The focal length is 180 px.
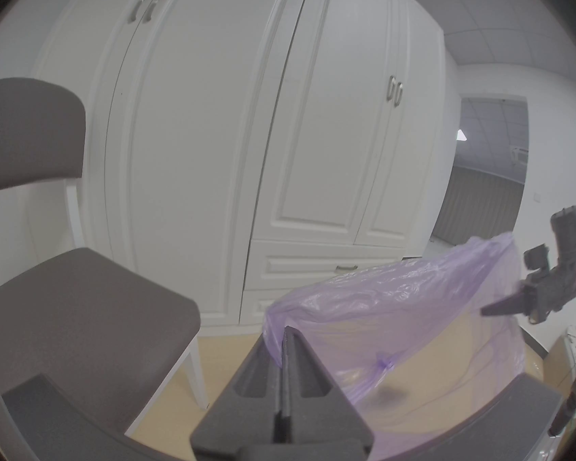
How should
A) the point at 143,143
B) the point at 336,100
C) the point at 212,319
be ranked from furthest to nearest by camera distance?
the point at 212,319 > the point at 336,100 > the point at 143,143

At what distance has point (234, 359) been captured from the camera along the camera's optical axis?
1.747 ft

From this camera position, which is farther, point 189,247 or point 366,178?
point 366,178

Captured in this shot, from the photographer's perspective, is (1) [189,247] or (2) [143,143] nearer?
(2) [143,143]

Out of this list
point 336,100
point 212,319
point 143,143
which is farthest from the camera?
point 212,319

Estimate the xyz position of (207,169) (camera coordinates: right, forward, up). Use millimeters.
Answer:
(-193, 387, 149)

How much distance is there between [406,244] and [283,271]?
67.3cm

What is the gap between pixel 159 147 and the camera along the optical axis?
0.325 m

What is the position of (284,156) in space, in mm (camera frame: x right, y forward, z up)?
(-8, 446, 194)

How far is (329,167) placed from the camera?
50.6 centimetres

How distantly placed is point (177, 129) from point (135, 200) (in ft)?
0.654

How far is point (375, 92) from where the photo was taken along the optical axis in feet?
1.515

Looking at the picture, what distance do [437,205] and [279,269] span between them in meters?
2.296

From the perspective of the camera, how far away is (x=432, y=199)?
5.558 ft

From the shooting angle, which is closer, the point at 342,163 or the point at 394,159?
the point at 342,163

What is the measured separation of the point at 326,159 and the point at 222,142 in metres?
0.291

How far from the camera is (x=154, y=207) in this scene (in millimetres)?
367

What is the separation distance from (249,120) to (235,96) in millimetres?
68

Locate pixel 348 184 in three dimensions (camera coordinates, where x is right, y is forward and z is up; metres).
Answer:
(0.199, 0.553, 0.152)

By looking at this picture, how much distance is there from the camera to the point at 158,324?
0.172 meters

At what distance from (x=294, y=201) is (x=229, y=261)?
26.0cm

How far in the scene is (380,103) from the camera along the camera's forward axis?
1.586 ft

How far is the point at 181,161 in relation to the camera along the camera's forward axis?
0.357 metres
